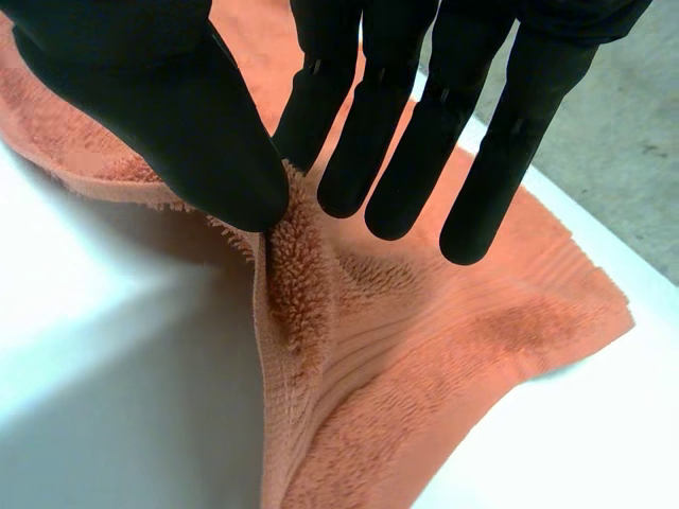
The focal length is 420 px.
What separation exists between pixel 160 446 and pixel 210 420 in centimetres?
1.7

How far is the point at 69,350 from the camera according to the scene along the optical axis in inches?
5.20

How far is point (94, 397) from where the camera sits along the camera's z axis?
126mm

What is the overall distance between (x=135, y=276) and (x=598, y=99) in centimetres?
61.4

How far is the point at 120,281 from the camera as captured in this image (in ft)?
0.513

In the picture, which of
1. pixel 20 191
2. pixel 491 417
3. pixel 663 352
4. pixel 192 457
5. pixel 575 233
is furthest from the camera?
pixel 575 233

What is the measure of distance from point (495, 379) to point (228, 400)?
0.138m

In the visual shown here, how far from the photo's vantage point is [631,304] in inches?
16.54

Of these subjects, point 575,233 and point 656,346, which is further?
point 575,233

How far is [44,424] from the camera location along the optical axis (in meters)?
0.116

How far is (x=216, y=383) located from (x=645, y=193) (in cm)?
62.6

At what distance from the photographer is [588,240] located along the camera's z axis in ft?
1.643

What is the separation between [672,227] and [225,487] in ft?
2.139

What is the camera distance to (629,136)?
1.787ft

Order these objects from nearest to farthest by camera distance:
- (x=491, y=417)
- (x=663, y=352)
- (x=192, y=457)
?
(x=192, y=457)
(x=491, y=417)
(x=663, y=352)

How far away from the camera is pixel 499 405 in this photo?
8.39 inches

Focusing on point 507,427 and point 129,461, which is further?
point 507,427

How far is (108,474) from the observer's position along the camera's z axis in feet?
0.378

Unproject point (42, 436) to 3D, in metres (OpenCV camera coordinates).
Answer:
(-0.081, 0.051, 0.114)

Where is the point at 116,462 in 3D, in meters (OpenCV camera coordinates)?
(-0.062, 0.060, 0.118)

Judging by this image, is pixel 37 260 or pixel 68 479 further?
pixel 37 260

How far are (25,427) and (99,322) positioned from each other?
0.123 ft

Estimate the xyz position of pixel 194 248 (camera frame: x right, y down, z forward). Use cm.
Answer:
(-6.1, -0.1, 18.0)
